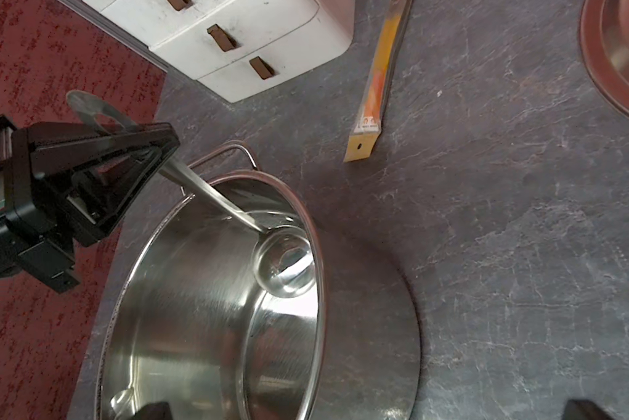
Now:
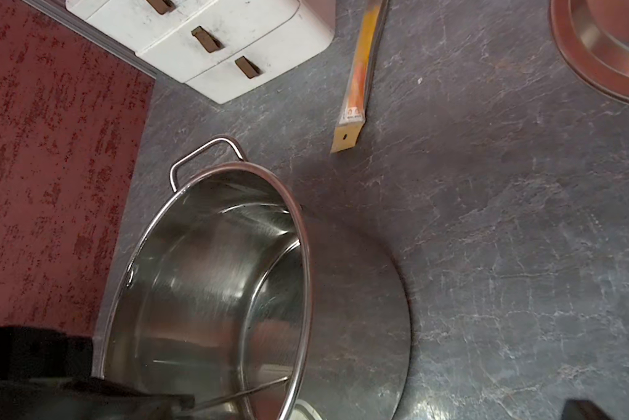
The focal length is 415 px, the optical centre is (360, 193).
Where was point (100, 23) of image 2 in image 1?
[114, 16]
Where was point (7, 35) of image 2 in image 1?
[19, 21]
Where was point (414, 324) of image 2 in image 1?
[424, 346]
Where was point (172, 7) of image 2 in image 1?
[189, 3]
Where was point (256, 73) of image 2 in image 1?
[270, 74]
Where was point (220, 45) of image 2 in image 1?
[236, 45]
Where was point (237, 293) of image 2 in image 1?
[239, 304]
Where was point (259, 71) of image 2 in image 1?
[273, 73]
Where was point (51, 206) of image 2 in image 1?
hidden
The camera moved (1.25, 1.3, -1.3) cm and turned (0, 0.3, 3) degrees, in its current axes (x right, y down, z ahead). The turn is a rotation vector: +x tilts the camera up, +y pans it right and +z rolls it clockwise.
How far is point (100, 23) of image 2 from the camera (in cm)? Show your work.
Match in image 1: (114, 16)
Lens distortion: small, but non-square pixels can throw off triangulation
Estimated depth ≈ 57.2 cm
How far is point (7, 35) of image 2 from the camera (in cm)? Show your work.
Match in image 1: (19, 21)
Lens distortion: small, but non-square pixels can throw off triangulation
Estimated depth ≈ 75.8 cm
